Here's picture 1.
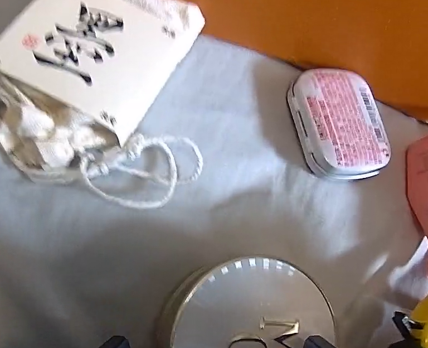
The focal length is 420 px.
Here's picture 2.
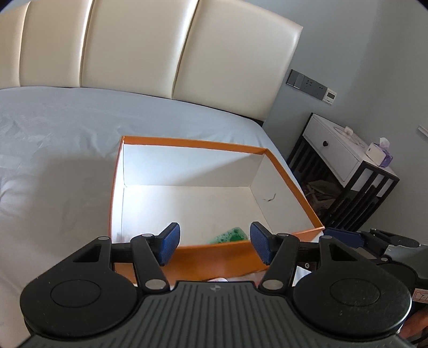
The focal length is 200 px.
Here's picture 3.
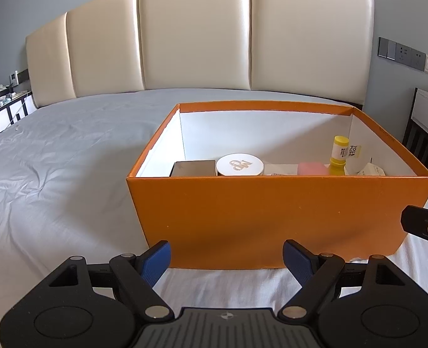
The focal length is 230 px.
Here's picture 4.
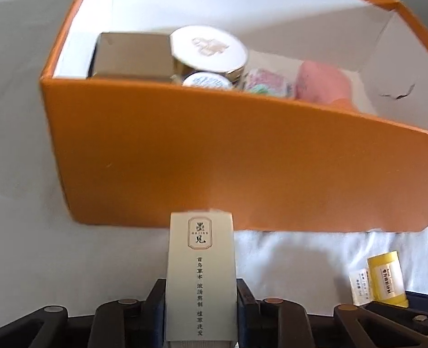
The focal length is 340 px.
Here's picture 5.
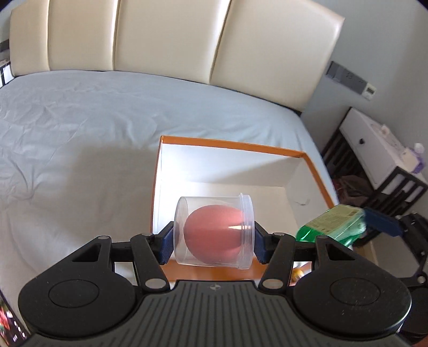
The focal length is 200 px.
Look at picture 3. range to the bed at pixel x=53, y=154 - 51.7 centimeters
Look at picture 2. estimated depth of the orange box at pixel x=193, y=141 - 35.6 centimeters
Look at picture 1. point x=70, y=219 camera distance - 15.9 centimeters
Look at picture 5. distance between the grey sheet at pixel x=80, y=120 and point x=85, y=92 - 21.8 centimeters
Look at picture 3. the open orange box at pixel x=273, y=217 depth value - 18.4 centimeters
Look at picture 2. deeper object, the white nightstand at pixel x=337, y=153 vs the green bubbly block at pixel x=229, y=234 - The white nightstand
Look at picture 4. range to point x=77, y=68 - 17.5 centimeters
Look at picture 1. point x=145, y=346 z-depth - 15.2 centimeters
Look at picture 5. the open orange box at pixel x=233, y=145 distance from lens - 35.5 centimeters
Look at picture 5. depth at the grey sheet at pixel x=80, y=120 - 48.8 centimeters
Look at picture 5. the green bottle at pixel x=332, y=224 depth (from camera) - 17.1 centimeters
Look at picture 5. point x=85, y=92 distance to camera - 60.3 centimeters
